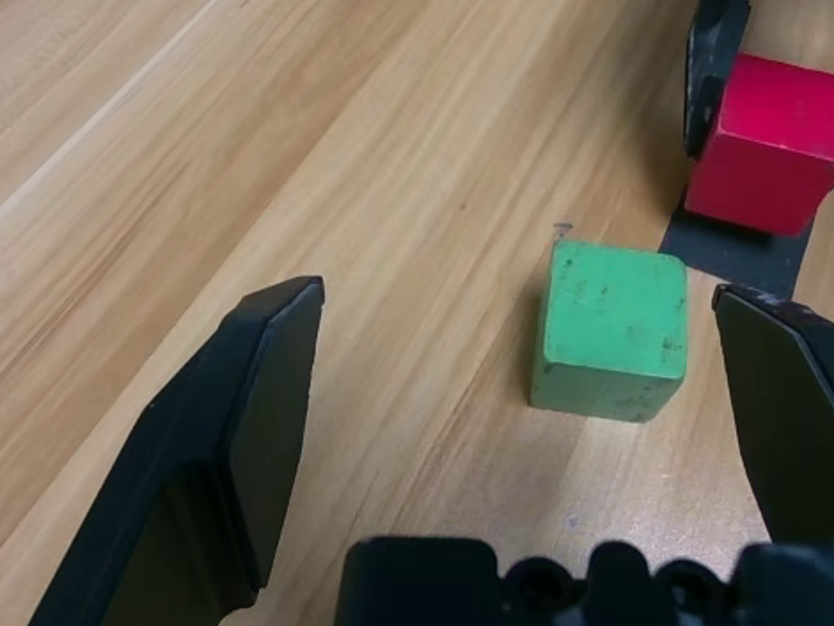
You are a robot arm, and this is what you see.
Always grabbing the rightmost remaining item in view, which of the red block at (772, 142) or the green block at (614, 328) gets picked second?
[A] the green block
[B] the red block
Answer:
A
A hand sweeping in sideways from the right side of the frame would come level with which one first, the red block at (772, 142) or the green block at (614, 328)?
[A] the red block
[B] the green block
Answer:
A
